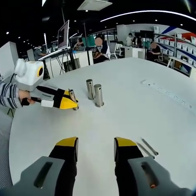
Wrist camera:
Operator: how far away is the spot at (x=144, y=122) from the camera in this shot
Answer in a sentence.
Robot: In this image, the depth of the spot at (x=144, y=122) is roughly 188 millimeters.
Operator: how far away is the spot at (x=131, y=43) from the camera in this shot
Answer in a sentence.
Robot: In this image, the depth of the spot at (x=131, y=43) is roughly 3595 millimeters.
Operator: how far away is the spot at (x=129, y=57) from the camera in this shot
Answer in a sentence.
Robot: In this image, the depth of the spot at (x=129, y=57) is roughly 868 millimeters.
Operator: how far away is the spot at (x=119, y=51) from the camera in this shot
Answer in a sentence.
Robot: In this image, the depth of the spot at (x=119, y=51) is roughly 3232 millimeters.
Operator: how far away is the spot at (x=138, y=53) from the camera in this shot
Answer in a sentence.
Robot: In this image, the depth of the spot at (x=138, y=53) is roughly 2995 millimeters.
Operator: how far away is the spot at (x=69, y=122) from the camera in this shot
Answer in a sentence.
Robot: In this image, the depth of the spot at (x=69, y=122) is roughly 210 millimeters.
